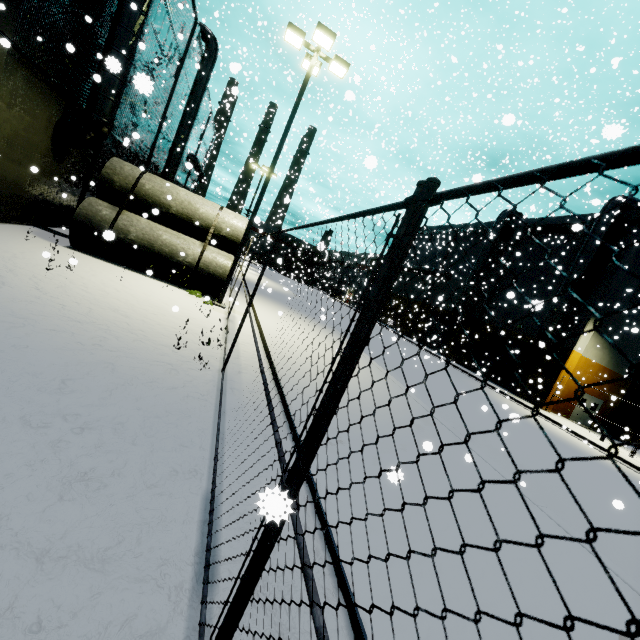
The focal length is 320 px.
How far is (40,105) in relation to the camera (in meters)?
10.8

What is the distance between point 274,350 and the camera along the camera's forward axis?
29.8 feet

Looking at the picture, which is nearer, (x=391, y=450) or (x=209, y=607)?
(x=209, y=607)

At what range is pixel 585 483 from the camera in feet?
33.8

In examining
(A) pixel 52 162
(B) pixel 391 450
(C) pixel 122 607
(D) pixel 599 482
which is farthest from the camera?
(A) pixel 52 162

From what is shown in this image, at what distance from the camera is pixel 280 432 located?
5.13m

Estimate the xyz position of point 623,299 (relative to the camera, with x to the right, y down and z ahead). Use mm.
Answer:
(23103, -1561, 24359)

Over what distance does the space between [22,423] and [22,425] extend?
34 millimetres

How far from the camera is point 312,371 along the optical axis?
8656 millimetres

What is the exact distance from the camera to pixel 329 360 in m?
10.7

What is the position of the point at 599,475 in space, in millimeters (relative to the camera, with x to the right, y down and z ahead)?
(10700, 5953, 12250)

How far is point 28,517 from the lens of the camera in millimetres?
2393

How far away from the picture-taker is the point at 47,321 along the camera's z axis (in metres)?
5.47

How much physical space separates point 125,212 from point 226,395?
1022 cm

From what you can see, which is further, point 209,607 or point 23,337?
point 23,337

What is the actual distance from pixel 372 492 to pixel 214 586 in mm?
2393

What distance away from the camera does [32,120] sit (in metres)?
10.8

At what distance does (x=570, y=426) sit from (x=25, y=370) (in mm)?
27560

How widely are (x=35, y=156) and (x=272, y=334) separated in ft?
35.3

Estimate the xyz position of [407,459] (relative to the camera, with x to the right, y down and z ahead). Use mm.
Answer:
(1581, 2520, 5781)

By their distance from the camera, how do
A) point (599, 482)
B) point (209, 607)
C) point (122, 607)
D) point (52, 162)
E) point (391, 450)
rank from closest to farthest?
1. point (122, 607)
2. point (209, 607)
3. point (391, 450)
4. point (599, 482)
5. point (52, 162)

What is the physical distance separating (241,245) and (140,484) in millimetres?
10278

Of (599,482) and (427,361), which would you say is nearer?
(599,482)
